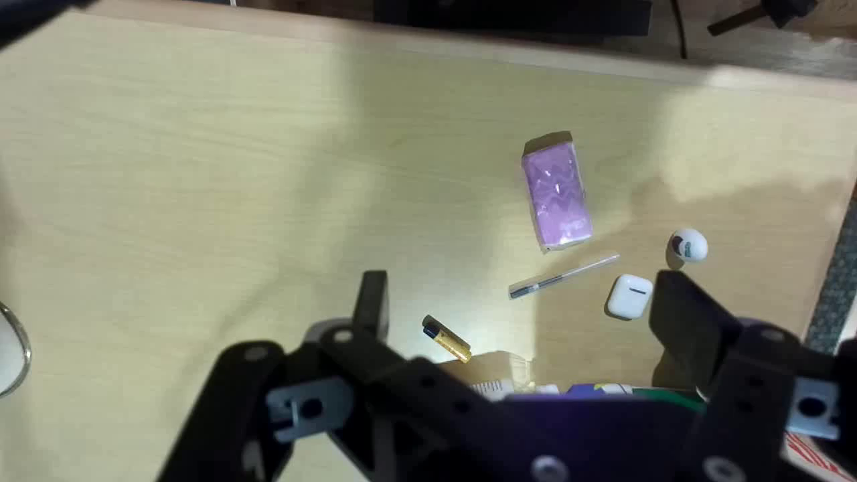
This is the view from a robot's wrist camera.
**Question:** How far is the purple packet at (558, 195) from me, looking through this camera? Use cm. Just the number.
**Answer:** 54.8

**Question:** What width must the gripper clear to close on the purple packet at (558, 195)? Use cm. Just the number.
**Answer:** 5.9

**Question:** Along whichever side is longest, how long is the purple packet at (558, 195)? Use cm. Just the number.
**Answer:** 11.4

